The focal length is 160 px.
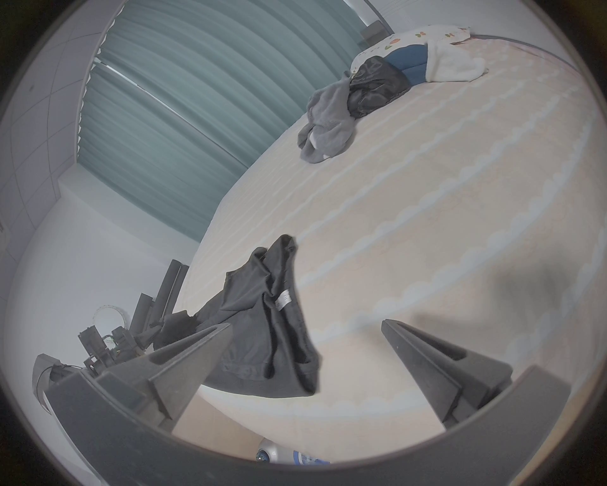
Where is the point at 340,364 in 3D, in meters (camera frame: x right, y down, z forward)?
(0.035, 0.112, 0.129)

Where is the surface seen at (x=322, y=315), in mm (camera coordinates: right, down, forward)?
(22, 79, 170)

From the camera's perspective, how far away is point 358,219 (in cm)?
20.2

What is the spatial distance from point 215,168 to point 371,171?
6.086 feet

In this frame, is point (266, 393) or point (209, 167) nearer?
point (266, 393)

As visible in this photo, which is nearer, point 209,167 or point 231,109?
point 231,109

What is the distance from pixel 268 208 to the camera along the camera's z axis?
43.7 cm

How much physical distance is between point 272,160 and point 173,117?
1.403 m

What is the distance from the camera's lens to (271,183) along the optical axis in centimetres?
54.5

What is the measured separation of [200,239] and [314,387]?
287.6cm

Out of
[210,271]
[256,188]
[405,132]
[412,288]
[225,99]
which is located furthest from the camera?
[225,99]

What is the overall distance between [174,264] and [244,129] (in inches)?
80.88

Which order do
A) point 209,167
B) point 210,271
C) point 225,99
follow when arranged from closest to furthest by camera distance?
point 210,271 → point 225,99 → point 209,167

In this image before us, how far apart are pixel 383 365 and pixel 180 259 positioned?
9.088 feet

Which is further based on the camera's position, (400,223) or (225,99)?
(225,99)

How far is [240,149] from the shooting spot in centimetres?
144.2

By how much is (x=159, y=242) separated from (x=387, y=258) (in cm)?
281.8

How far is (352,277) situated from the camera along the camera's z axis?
168mm

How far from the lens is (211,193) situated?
71.52 inches

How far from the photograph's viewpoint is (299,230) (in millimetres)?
280

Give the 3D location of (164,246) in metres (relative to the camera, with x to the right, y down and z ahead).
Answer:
(-2.047, 0.043, 1.967)

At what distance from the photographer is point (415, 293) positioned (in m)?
0.118

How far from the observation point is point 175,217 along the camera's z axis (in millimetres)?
2046
